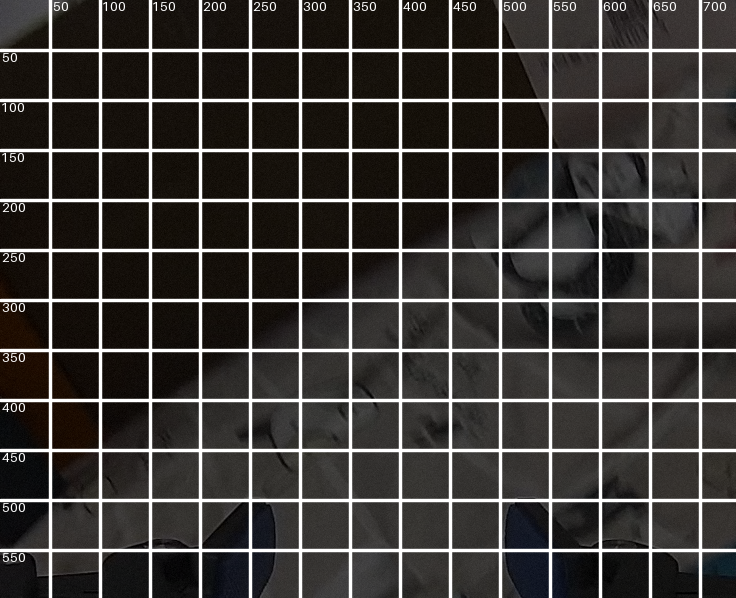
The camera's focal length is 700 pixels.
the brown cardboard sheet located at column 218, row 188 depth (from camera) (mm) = 481
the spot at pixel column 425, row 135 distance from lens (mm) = 508
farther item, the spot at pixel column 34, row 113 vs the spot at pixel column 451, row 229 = spot at pixel column 451, row 229
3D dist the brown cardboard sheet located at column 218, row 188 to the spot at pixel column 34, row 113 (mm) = 141
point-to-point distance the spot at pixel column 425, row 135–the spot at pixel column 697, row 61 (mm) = 281
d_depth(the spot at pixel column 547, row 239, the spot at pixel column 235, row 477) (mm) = 65
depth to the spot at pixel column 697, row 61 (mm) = 570
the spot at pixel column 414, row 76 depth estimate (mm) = 496
